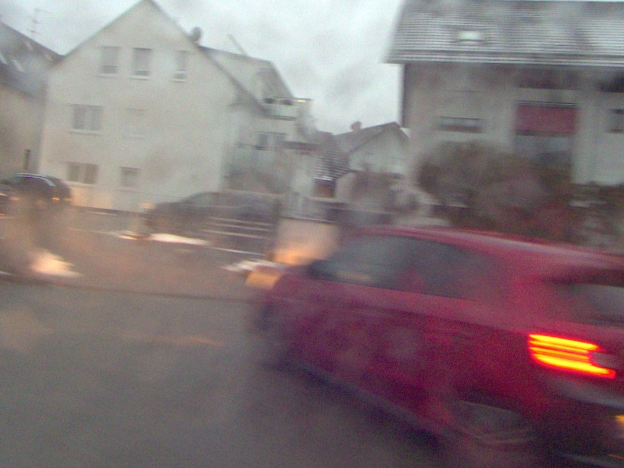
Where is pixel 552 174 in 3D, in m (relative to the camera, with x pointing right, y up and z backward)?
(6.09, 1.46, -14.70)

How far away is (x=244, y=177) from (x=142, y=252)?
1616cm

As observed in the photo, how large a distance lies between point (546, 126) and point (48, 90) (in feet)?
78.3

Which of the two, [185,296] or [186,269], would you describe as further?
[186,269]

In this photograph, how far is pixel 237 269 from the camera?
12695 millimetres

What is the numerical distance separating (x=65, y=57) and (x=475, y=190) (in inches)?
945

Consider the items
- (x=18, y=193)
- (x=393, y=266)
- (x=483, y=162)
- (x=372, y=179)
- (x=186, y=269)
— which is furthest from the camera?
(x=372, y=179)

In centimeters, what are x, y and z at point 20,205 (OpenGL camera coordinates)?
(-1053, 98, -2029)

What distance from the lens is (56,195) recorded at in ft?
83.1

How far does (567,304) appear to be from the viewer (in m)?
3.22

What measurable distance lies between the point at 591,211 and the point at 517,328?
12.9m

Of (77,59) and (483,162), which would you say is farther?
(77,59)

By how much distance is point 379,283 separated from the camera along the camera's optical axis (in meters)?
4.37

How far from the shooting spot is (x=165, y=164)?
28.2 meters

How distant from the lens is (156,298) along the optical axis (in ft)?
28.3

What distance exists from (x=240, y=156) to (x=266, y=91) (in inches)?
311

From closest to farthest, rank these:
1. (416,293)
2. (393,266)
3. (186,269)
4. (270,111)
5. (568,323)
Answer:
(568,323) → (416,293) → (393,266) → (186,269) → (270,111)

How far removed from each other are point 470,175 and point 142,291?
8414mm

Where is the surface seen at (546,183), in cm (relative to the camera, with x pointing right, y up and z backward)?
(593, 123, -1467)

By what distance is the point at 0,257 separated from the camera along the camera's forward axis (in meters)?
8.71

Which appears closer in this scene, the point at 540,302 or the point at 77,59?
the point at 540,302

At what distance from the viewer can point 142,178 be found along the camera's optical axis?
92.9 feet

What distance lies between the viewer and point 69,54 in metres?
28.6
